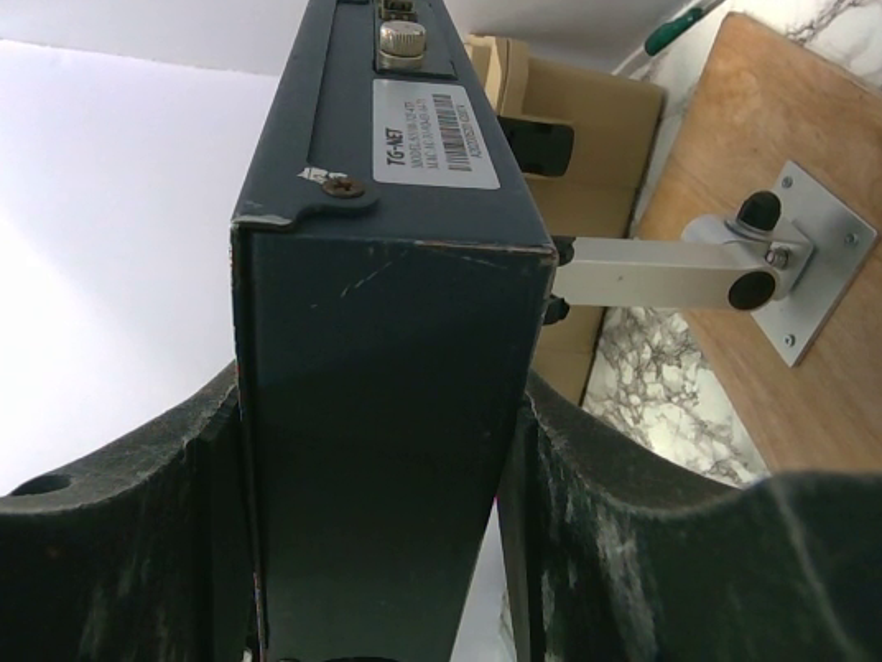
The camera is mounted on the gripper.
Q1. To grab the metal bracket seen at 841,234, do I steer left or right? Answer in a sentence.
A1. From the hand's current position, the metal bracket seen at 841,234 is to the right.

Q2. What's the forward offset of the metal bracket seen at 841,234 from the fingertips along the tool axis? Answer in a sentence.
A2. To be level with the metal bracket seen at 841,234, the gripper must still advance 7.0 in.

